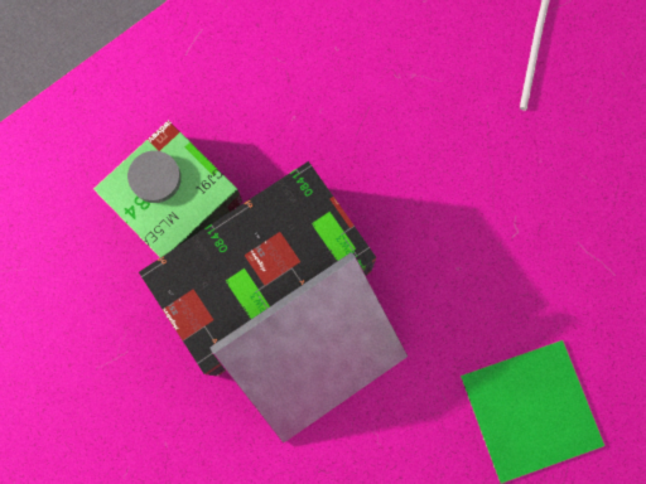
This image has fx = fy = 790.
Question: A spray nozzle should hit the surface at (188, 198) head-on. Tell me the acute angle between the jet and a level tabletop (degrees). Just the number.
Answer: 90

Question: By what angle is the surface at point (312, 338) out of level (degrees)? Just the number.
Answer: 47

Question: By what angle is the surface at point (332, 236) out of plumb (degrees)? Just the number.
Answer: 90

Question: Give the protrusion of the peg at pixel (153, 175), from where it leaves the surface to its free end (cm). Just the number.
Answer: 0.7

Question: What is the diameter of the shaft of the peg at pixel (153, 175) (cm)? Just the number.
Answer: 3.1

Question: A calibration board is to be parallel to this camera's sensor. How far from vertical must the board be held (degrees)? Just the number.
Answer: 79

